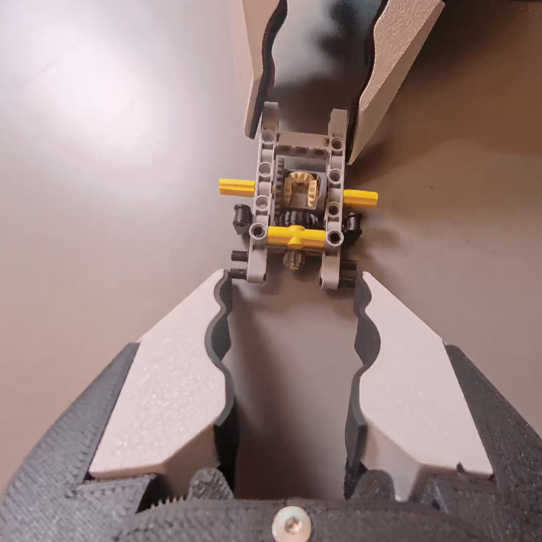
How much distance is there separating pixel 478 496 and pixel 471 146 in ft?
0.590

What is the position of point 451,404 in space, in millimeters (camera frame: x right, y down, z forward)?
(42, 31, 69)

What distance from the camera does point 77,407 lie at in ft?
0.242

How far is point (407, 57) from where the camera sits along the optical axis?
0.136 metres

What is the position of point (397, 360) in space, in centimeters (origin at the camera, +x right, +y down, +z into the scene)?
(3.4, 2.4, 8.2)

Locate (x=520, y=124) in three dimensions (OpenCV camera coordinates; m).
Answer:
(0.139, -0.080, 0.181)

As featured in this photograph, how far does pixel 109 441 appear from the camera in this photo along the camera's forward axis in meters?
0.065

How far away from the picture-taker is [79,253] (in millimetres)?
165

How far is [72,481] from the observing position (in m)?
0.058

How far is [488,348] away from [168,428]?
0.470 feet

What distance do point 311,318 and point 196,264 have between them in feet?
0.200

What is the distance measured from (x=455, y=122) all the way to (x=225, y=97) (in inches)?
5.03

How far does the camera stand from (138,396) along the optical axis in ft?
0.248

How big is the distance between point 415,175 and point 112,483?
0.179 meters

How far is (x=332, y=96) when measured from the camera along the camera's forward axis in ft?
0.629

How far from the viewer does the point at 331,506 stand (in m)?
0.048

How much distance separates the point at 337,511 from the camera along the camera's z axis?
48 mm
